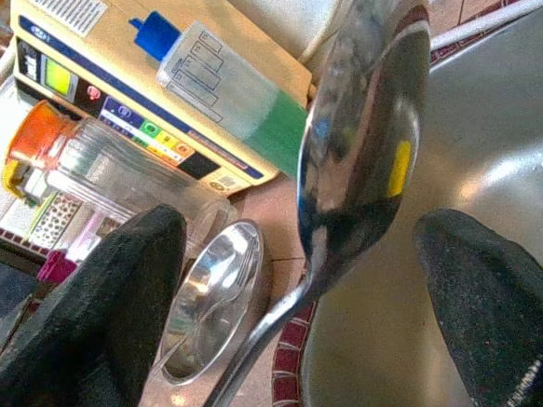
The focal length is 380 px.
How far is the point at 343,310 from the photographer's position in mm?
290

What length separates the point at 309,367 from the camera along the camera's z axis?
262mm

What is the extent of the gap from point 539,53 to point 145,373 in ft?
1.038

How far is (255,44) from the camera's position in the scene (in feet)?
1.295

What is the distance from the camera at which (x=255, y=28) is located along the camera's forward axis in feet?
1.317

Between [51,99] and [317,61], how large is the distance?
302mm

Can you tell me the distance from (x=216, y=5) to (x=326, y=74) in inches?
13.57

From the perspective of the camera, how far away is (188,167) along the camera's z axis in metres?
0.423

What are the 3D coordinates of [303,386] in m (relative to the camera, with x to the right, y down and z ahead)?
(0.021, 0.123, 0.253)

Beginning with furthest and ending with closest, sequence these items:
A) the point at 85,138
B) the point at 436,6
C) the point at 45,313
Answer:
the point at 85,138
the point at 436,6
the point at 45,313

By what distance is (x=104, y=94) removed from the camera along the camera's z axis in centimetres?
34.9

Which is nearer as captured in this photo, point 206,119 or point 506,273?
point 506,273

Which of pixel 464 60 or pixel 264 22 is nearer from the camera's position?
pixel 464 60

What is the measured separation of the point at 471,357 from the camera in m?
0.077

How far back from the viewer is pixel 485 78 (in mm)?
293

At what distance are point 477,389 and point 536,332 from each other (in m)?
0.024

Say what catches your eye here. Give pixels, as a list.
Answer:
- metal spoon [360, 147]

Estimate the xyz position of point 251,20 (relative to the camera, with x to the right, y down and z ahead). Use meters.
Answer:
(-0.024, -0.214, 0.433)
